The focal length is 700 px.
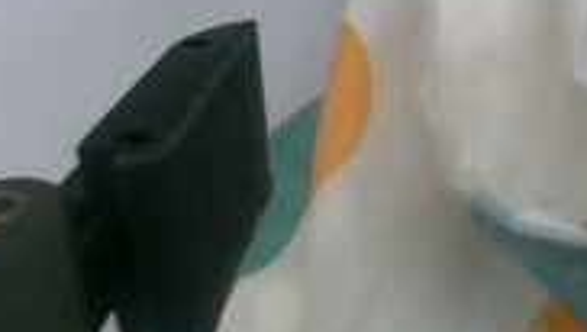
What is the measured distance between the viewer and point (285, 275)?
0.170m

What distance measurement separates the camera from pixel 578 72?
0.424 ft

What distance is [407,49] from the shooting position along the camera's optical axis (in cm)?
16.5

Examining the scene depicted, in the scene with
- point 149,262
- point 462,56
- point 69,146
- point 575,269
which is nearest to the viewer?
point 149,262

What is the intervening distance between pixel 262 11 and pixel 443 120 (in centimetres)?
10.0

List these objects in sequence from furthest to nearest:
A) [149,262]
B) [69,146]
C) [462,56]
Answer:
[69,146], [462,56], [149,262]

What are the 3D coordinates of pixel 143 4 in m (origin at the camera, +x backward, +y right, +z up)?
(-0.230, -0.046, 0.051)

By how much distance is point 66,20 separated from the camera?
0.229 metres

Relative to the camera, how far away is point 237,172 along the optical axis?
0.333 ft

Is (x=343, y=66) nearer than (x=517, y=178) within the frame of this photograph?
No

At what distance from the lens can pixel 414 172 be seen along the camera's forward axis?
15.8 centimetres

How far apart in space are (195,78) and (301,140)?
0.288 feet

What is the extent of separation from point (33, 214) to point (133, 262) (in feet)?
0.040

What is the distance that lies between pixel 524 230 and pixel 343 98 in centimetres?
6.1

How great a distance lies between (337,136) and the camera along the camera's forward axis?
0.165 metres

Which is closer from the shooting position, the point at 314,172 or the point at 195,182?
the point at 195,182

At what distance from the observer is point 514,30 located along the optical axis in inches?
5.88

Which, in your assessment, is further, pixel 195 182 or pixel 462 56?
pixel 462 56

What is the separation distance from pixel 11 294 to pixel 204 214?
0.086 ft

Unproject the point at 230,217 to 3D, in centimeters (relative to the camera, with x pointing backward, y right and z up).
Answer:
(-9.9, -0.8, -0.7)

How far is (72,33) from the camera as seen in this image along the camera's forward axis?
0.227 m

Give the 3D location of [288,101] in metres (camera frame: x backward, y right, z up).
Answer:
(-0.213, -0.001, 0.019)

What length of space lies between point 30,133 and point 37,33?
0.110 feet
